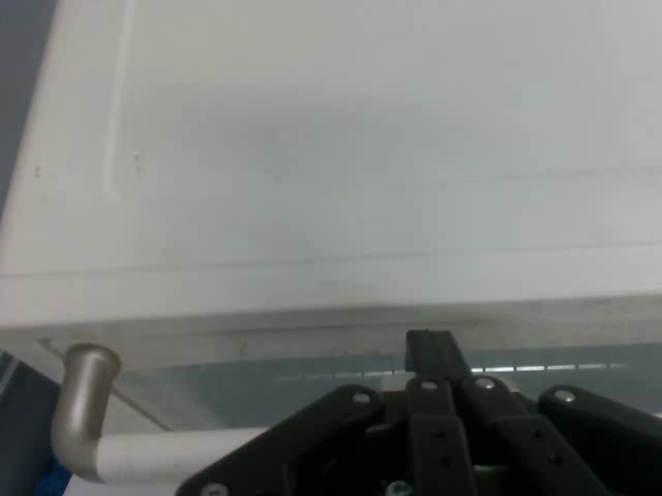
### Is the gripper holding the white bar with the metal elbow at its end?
No, the gripper is in front of the bar and does not appear to be gripping it.

### Let me know whether the handle located at (88,417) is farther from the camera than 14cm.
yes

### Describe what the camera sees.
A large, plain white surface with a few faint marks fills most of the view. Below its front edge is a white bar with a brushed-metal elbow at the left, next to a greyish panel with a row of bright marks. A black gripper with visible screws reaches in from the bottom of the picture.

### Depth to the surface at (238,143), please. Answer in centimetres.
27.8cm

